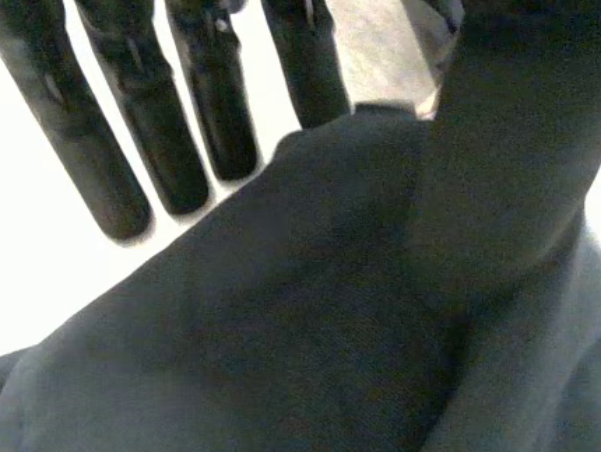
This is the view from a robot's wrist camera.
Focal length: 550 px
Looking through the camera, the spot at (55, 262) is about 0.68 metres away.
The depth of the spot at (23, 153) is 0.69 metres.
The camera is separated from the spot at (55, 228) by 0.69 metres.
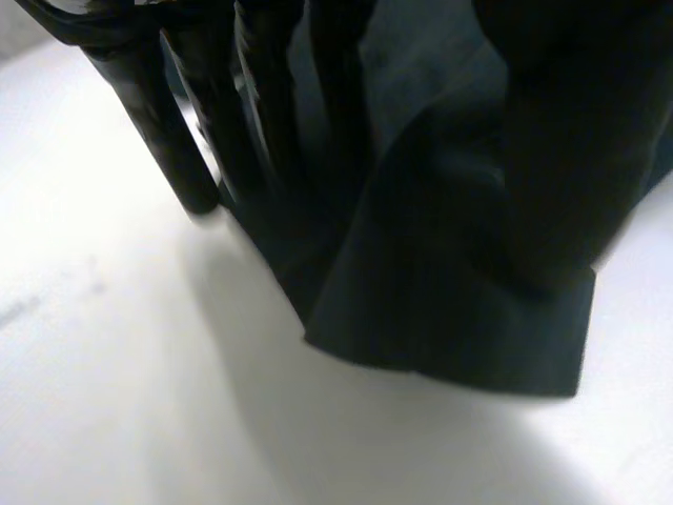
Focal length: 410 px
Looking through the camera, the spot at (48, 54) is about 0.54 metres away.
The depth of the spot at (49, 59) is 0.53 metres.
The camera is separated from the spot at (24, 37) by 0.58 metres.
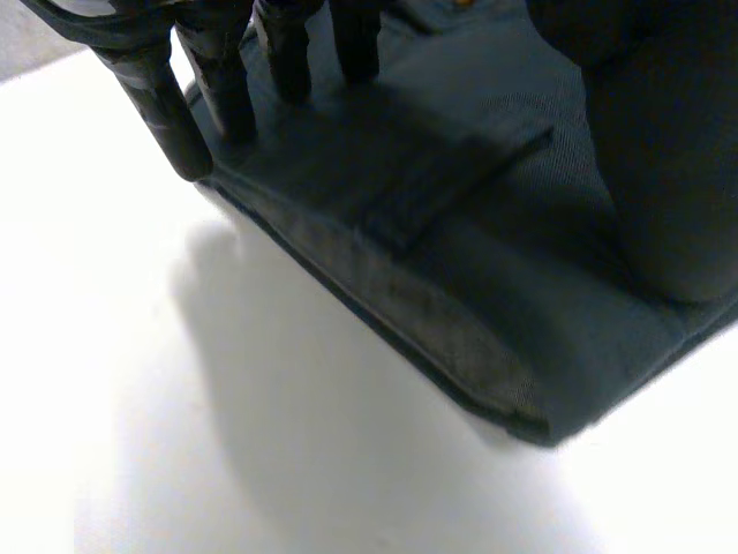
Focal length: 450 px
Looking through the camera, the spot at (83, 61) is about 0.48 metres away.
The depth of the spot at (69, 92) is 0.44 metres.
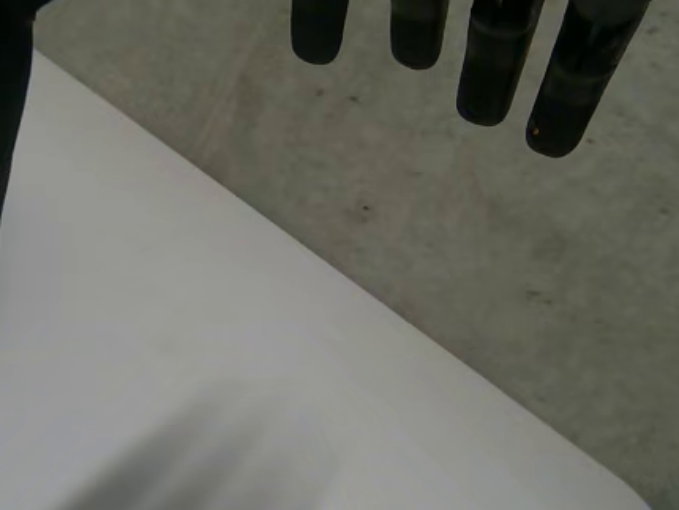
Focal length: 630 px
Looking through the camera, the spot at (95, 307) is about 0.39 metres away.
The depth of the spot at (251, 90) is 0.71 metres.
